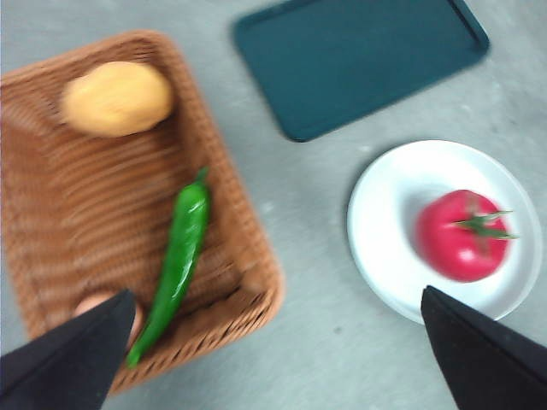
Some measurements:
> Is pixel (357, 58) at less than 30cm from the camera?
Nope.
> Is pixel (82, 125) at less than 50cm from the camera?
Yep.
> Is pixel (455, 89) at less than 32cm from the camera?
Nope.
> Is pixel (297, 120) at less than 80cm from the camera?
Yep.
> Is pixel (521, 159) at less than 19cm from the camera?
Nope.
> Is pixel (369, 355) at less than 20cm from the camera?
Nope.
